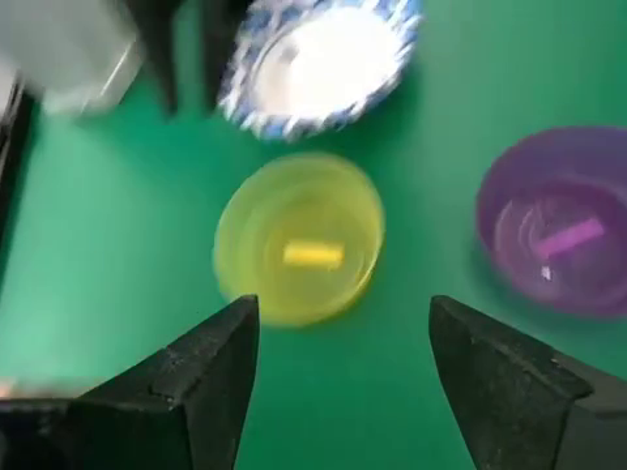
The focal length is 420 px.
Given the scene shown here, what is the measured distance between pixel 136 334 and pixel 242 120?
7.57 inches

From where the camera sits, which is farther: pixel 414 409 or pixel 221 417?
pixel 414 409

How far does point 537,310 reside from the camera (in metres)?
0.263

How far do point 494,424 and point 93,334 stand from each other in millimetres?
350

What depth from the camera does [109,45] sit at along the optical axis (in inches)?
16.30

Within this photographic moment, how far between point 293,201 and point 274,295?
7.3 centimetres

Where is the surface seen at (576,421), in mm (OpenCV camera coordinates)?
(35, 25, 57)

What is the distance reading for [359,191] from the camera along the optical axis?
29.4 centimetres

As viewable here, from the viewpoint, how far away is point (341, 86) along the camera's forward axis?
36.9cm

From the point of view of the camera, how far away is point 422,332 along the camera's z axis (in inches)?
10.84

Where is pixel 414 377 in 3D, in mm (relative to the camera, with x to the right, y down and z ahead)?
(64, 90, 266)

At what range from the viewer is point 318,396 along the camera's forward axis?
0.912 feet

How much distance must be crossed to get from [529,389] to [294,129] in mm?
277

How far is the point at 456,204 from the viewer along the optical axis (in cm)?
30.2

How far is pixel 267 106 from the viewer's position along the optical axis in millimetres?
379

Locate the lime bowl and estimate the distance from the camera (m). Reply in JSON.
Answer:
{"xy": [295, 294], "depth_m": 0.305}

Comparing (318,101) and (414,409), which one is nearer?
(414,409)

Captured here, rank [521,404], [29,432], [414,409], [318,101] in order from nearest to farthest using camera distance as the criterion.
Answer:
1. [29,432]
2. [521,404]
3. [414,409]
4. [318,101]
